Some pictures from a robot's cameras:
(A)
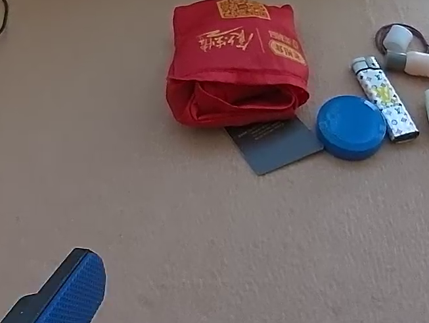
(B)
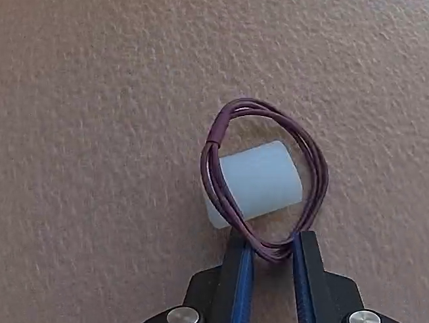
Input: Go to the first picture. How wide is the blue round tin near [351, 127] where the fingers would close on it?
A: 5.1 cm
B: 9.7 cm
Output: A: 5.1 cm
